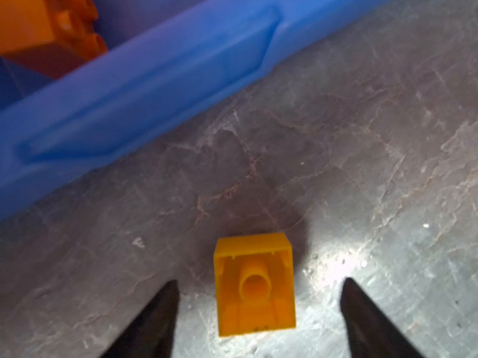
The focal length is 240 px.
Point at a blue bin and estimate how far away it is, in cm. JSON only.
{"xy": [197, 29], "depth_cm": 6.1}
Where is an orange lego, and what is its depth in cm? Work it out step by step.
Location: (251, 259)
Endpoints: (215, 287), (293, 281)
Span in the image = √((293 - 215)² + (287 - 281)²) = 78 px
Actual span ≈ 3.2 cm
Distance from the camera = focal length · actual span / span in the image = 240 · 3.2 / 78 = 9.8 cm
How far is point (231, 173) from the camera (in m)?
0.117
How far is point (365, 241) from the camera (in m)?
0.122
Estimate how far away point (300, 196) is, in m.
0.120
